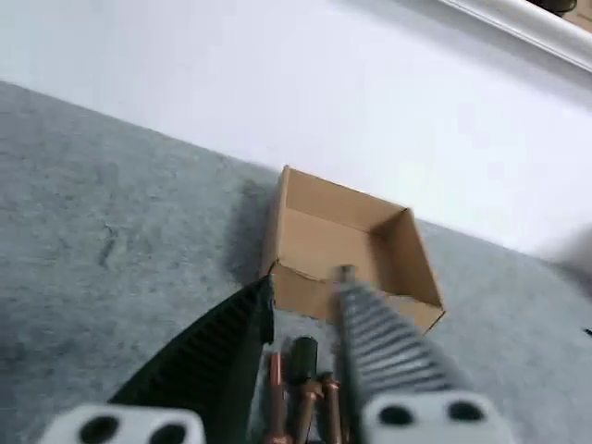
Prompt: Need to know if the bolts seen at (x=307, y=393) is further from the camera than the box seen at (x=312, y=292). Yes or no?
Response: no

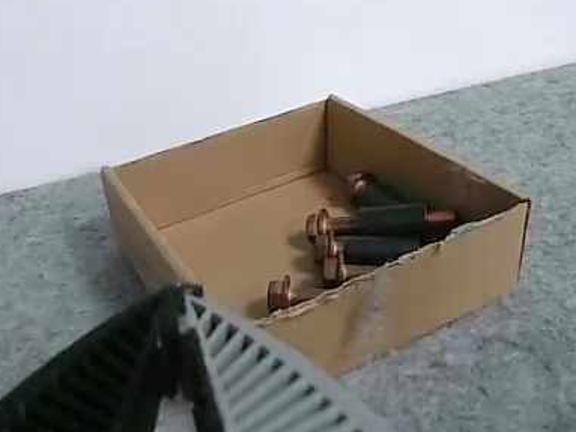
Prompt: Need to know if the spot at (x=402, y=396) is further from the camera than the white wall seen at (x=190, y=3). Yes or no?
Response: no

